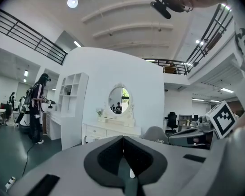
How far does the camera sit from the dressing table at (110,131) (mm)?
890 millimetres
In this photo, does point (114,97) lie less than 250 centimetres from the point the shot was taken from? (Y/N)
Y
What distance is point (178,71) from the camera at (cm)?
281.3 centimetres
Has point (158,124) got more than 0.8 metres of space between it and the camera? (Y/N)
Y
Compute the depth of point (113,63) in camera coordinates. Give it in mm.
1642 millimetres
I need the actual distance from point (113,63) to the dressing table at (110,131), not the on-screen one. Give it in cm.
156.6 centimetres
